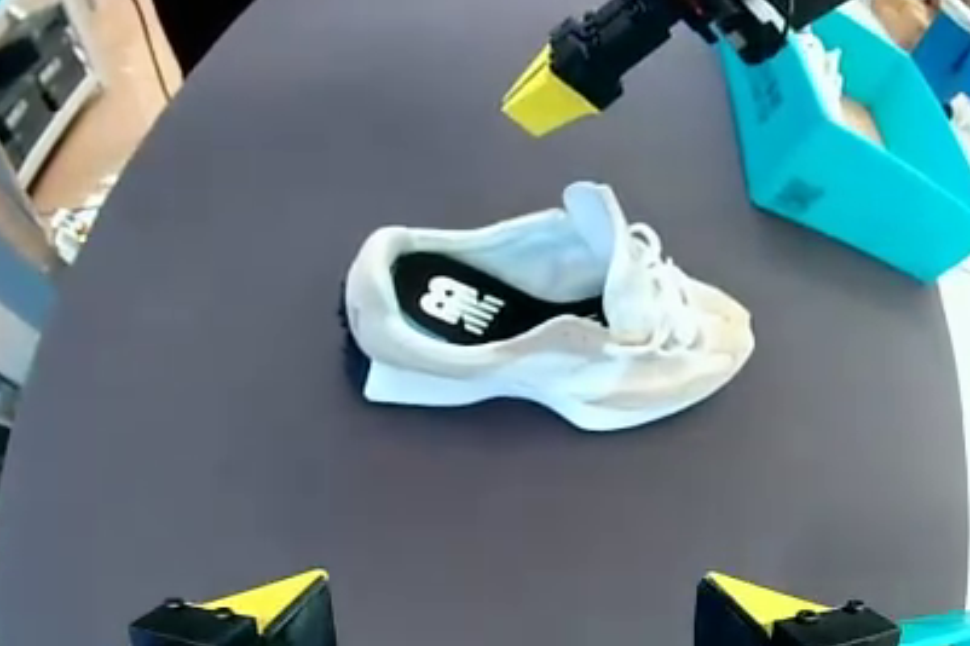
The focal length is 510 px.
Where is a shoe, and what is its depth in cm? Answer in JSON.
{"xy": [545, 364], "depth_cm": 28.8}
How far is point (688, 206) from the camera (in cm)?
44.5
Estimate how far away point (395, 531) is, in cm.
32.1
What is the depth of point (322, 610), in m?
0.098
